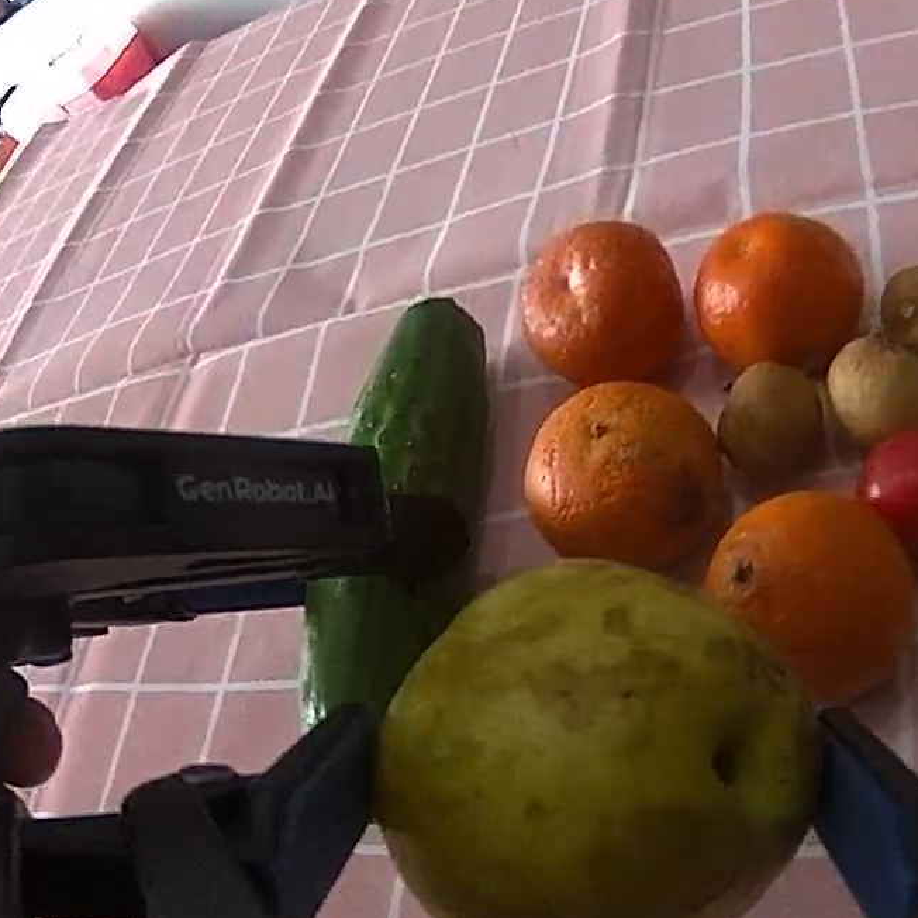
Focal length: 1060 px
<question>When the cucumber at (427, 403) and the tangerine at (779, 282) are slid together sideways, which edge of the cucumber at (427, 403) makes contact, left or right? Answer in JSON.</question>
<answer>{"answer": "right"}</answer>
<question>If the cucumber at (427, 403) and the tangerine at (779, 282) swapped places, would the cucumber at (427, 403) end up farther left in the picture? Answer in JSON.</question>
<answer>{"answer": "no"}</answer>
